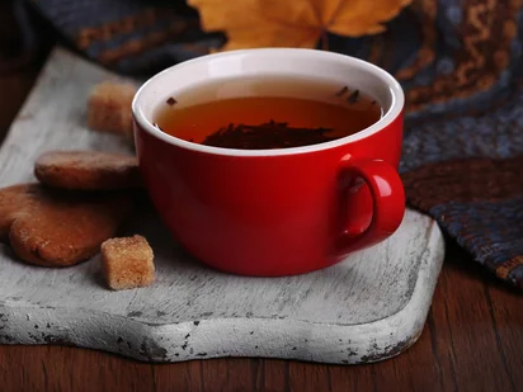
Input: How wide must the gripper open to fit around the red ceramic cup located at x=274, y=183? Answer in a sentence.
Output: The red ceramic cup located at x=274, y=183 is approximately 4.0 inches in width.
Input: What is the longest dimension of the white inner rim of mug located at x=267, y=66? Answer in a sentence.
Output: The longest side of the white inner rim of mug located at x=267, y=66 is approximately 4.4 inches.
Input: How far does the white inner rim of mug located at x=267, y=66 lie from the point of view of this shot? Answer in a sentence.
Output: Relative to the camera, the white inner rim of mug located at x=267, y=66 sits at a depth of 28.1 inches.
